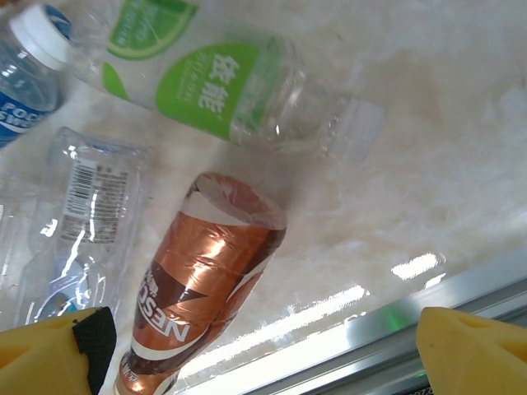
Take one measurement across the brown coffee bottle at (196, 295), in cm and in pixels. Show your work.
Real size: about 5.2 cm
Endpoints: (147, 270), (235, 316)
Apparent size = sqrt((235 - 147)^2 + (316 - 270)^2) = 99 px
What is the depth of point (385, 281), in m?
0.20
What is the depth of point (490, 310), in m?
0.19
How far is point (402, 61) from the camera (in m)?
0.19
